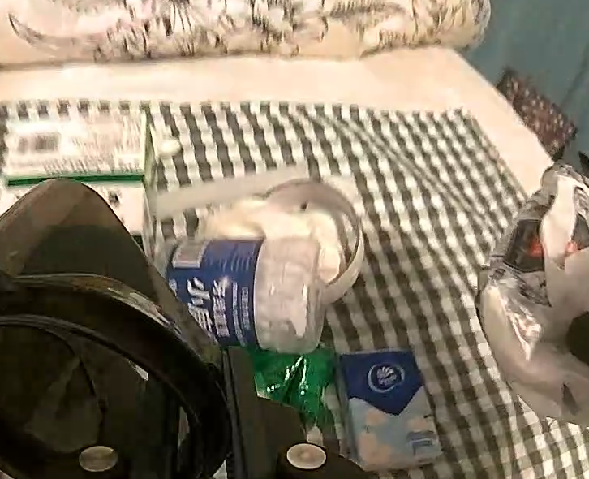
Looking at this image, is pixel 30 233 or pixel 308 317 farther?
pixel 308 317

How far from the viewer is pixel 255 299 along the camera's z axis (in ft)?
0.82

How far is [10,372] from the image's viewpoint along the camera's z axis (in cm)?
10.3

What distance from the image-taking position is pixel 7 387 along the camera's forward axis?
0.10 m

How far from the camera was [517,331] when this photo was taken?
0.18 m

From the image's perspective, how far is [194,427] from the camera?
0.334ft

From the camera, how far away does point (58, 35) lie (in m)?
0.41

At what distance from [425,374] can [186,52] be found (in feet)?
1.28

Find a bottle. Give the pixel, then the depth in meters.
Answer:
(255,289), 0.251 meters

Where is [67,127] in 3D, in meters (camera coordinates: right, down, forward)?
(-0.121, -0.062, 0.246)

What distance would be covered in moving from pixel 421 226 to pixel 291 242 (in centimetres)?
18.5

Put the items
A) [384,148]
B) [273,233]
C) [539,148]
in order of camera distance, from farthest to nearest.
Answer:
[539,148] > [384,148] > [273,233]

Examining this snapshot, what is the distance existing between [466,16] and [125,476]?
2.517 ft

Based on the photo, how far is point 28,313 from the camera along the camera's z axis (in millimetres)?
83

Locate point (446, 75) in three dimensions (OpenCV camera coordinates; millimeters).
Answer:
(219, -223, 650)

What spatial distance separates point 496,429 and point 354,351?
4.72 inches

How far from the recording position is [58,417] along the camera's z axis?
11.1 cm

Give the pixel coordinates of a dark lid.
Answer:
(69,330)

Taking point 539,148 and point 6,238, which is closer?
point 6,238

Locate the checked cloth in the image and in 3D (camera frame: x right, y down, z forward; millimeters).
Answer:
(418, 200), at (110, -34, 432)

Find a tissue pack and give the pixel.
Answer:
[385, 403]
